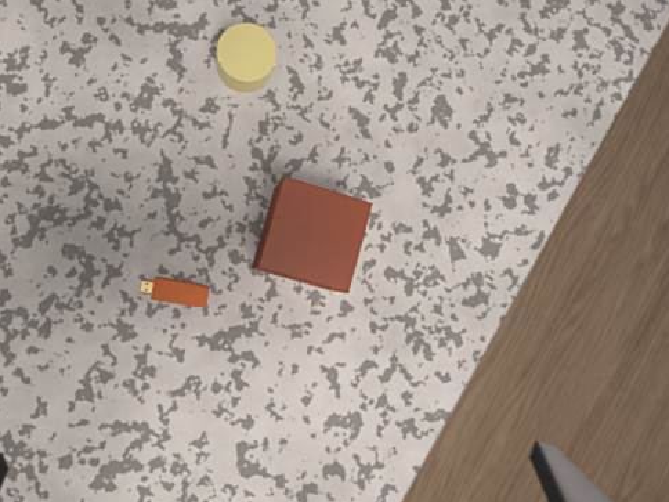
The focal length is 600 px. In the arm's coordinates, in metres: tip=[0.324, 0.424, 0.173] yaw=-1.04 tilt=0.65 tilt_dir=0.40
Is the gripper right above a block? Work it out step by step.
Block: pixel (311, 235)
Going straight down, the gripper lands at: (227, 330)
Offset right in the picture ≈ 0.043 m
Offset up in the picture ≈ 0.054 m
Picture right, in the arm's axes = (cos(yaw), sin(yaw)) = (cos(-1.04), sin(-1.04)) = (0.506, -0.862)
Picture up, in the arm's axes = (-sin(yaw), cos(yaw)) = (0.862, 0.506)
Move = offset right × picture right + offset up × picture up = 0.043 × (0.506, -0.862) + 0.054 × (0.862, 0.506) = (0.068, -0.010) m
Goal = tip + move = (0.324, 0.424) + (0.068, -0.010) = (0.392, 0.414) m
Distance to move = √(0.068² + (-0.010)²) = 0.069 m
Lined up (within 0.02 m)? 0.069 ≥ 0.02, so no
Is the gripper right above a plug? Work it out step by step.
Plug: pixel (176, 291)
Going straight down, the gripper lands at: (227, 330)
Offset right in the picture ≈ -0.030 m
Offset up in the picture ≈ 0.024 m
Picture right, in the arm's axes = (cos(yaw), sin(yaw)) = (cos(-1.04), sin(-1.04)) = (0.506, -0.862)
Picture up, in the arm's axes = (-sin(yaw), cos(yaw)) = (0.862, 0.506)
Move = offset right × picture right + offset up × picture up = -0.030 × (0.506, -0.862) + 0.024 × (0.862, 0.506) = (0.006, 0.038) m
Goal = tip + move = (0.324, 0.424) + (0.006, 0.038) = (0.330, 0.462) m
Distance to move = √(0.006² + 0.038²) = 0.038 m
Lined up (within 0.02 m)? 0.038 ≥ 0.02, so no
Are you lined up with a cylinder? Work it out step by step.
Cylinder: pixel (245, 57)
Going straight down, the gripper lands at: (227, 330)
Offset right in the picture ≈ 0.011 m
Offset up in the picture ≈ 0.158 m
Picture right, in the arm's axes = (cos(yaw), sin(yaw)) = (cos(-1.04), sin(-1.04)) = (0.506, -0.862)
Picture up, in the arm's axes = (-sin(yaw), cos(yaw)) = (0.862, 0.506)
Move = offset right × picture right + offset up × picture up = 0.011 × (0.506, -0.862) + 0.158 × (0.862, 0.506) = (0.142, 0.070) m
Goal = tip + move = (0.324, 0.424) + (0.142, 0.070) = (0.466, 0.494) m
Distance to move = √(0.142² + 0.070²) = 0.158 m
Lined up (within 0.02 m)? 0.158 ≥ 0.02, so no
